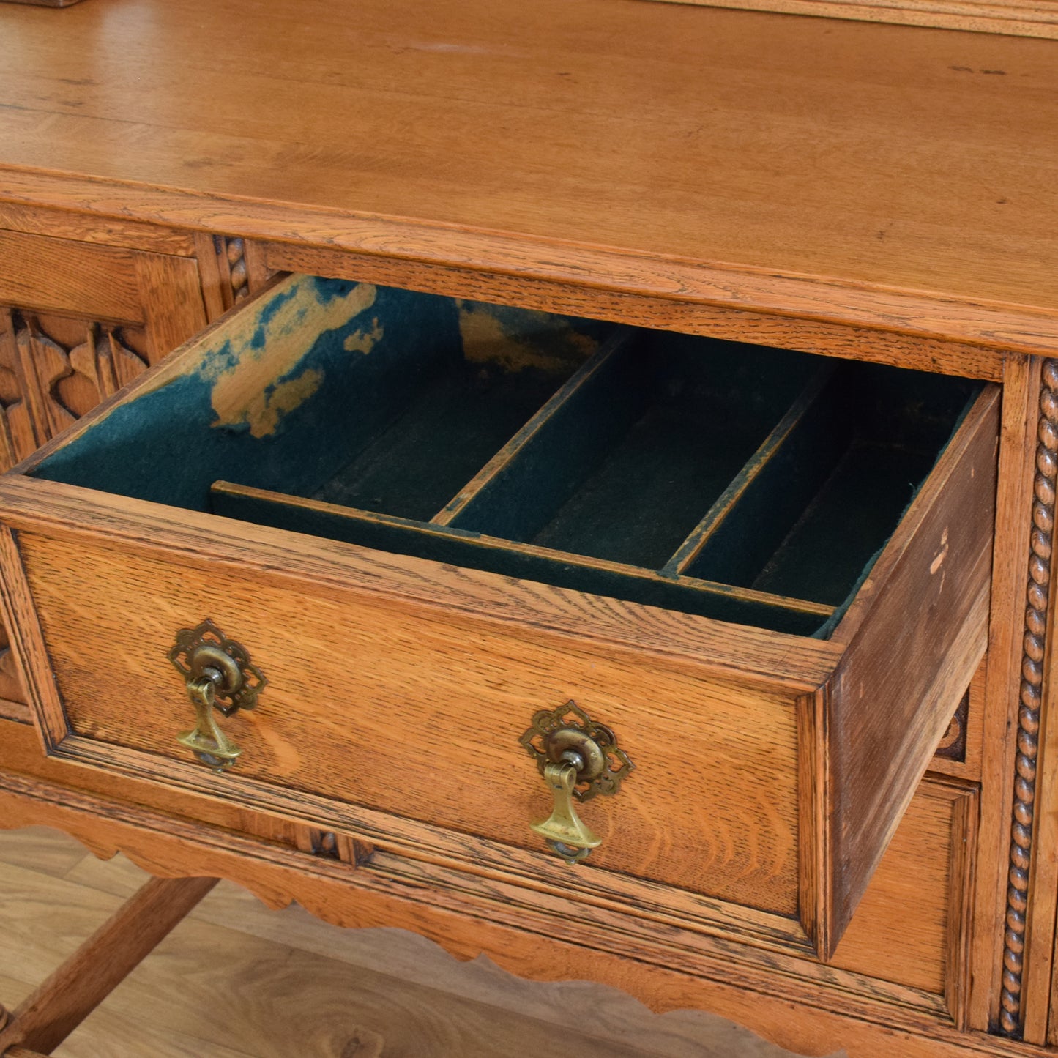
(1) Please tell me how long the brass hardware located at <572, 774> is.
[1] 0.3 feet [2] 0.5 feet [3] 0.8 feet
Solution: 1
(2) In this image, is the brass hardware located at <572, 774> narrower than 0.28 feet?
[1] No [2] Yes
Solution: 2
(3) Please give distance of the drawer front panel located at <433, 713> from the brass hardware located at <572, 774>.
Solution: 0.3 feet
(4) What depth does the camera see the drawer front panel located at <433, 713> at?
[1] 4.1 feet [2] 6.1 feet
Solution: 1
